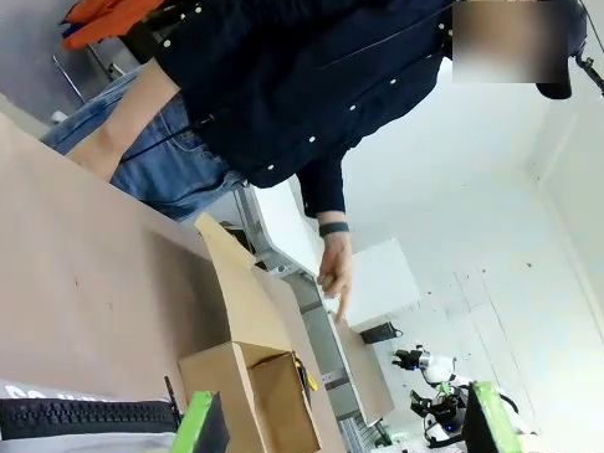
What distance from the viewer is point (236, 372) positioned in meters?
0.535

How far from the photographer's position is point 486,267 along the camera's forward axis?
10.673 ft

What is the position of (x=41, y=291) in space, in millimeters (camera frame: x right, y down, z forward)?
(-252, 58, 383)

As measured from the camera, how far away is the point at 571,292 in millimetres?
3016

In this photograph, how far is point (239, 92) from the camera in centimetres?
68.5

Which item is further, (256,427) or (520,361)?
(520,361)

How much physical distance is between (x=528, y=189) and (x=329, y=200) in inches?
117.04

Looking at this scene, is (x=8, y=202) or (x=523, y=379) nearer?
(x=8, y=202)

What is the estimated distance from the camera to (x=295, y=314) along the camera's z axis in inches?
46.66

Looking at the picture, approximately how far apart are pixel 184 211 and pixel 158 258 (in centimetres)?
21.1

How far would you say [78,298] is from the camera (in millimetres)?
434

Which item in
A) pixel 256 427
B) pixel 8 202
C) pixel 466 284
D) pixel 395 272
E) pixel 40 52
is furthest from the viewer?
pixel 466 284

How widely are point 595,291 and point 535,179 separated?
3.373 feet

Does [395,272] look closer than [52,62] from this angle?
No

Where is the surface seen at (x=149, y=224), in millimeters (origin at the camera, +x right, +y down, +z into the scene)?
(-228, -6, 650)

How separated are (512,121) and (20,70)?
2849mm

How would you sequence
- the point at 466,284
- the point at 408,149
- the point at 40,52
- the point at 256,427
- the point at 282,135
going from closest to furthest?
the point at 256,427 < the point at 282,135 < the point at 40,52 < the point at 408,149 < the point at 466,284

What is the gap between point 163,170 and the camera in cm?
75.6

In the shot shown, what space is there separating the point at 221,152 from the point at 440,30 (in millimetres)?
426

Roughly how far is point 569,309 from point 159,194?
3254 mm

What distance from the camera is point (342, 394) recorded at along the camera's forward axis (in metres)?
2.663

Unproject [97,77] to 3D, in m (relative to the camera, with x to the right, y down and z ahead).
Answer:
(-1.021, -0.759, 2.021)

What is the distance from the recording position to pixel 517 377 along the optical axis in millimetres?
2962
